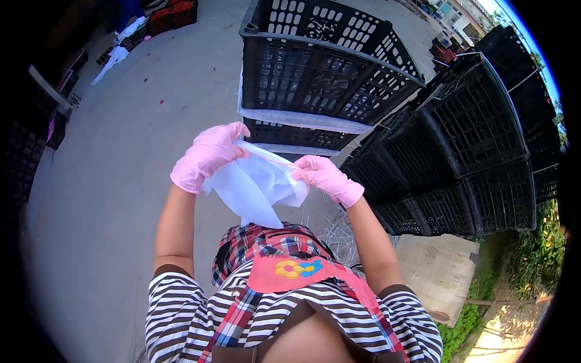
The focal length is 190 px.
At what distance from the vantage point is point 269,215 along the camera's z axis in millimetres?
446

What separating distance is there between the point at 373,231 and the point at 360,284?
11.9cm

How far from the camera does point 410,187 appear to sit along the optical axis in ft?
2.47

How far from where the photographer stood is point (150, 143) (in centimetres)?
114.8

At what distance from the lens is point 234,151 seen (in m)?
0.32

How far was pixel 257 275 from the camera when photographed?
0.23 metres

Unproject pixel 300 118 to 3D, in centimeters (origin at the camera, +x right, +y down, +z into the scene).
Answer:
(4.1, -23.6, 58.9)

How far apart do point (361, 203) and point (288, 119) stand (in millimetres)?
388

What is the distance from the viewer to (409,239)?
4.594 ft

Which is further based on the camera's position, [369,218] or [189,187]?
[369,218]

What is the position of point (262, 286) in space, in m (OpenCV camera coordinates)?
(-0.034, 0.127, 0.217)

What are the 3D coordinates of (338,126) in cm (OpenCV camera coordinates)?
(18.2, -22.7, 63.5)

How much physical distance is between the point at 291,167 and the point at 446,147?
1.807ft

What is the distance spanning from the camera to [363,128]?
64.3 cm

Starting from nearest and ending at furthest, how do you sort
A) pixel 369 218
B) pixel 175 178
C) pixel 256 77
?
pixel 175 178 → pixel 369 218 → pixel 256 77

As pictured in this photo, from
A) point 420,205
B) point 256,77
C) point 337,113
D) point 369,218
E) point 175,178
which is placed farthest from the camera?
point 420,205

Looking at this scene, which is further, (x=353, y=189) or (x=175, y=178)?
(x=353, y=189)

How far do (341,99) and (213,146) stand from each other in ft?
1.35

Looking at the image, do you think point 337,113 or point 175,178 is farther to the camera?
point 337,113

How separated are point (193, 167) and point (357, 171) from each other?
0.94 m

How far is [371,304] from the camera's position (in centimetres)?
20.3

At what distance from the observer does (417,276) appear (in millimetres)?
1158

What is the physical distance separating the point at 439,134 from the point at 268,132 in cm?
67.0
